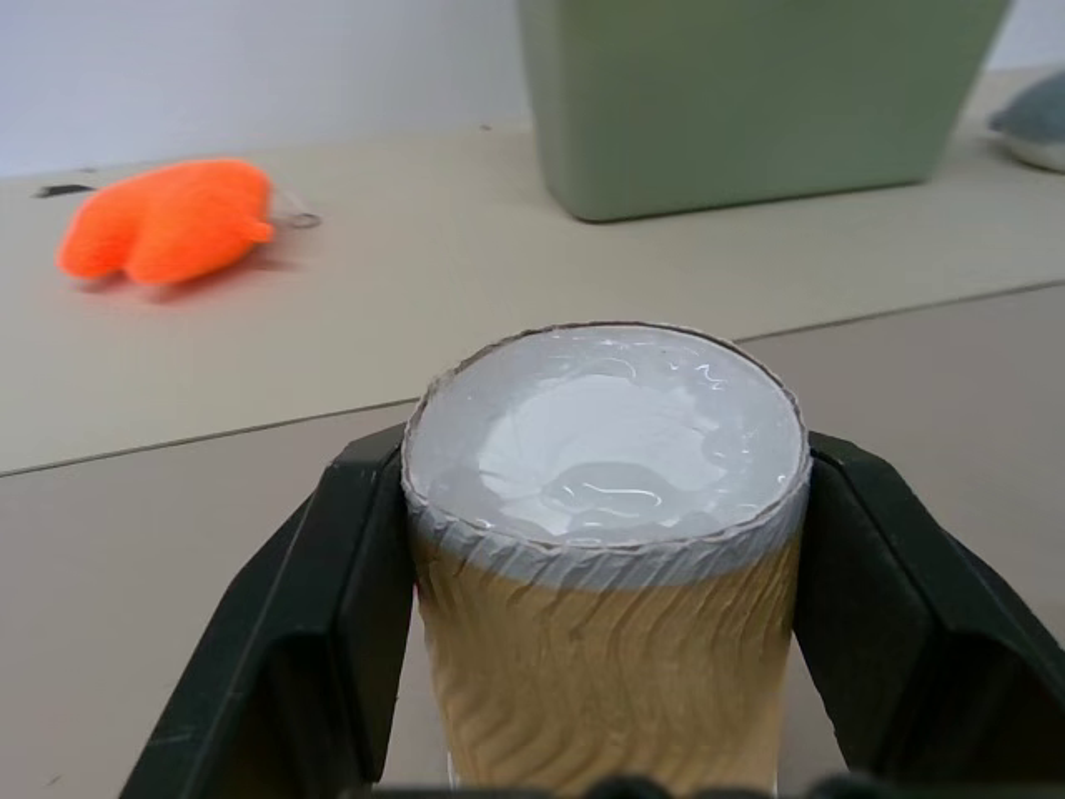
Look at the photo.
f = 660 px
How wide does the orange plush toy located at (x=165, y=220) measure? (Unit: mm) 104 mm.
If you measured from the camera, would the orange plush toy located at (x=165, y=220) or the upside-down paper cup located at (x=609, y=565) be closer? The upside-down paper cup.
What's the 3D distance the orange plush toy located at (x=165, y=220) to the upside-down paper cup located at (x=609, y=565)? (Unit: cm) 32.8 cm.
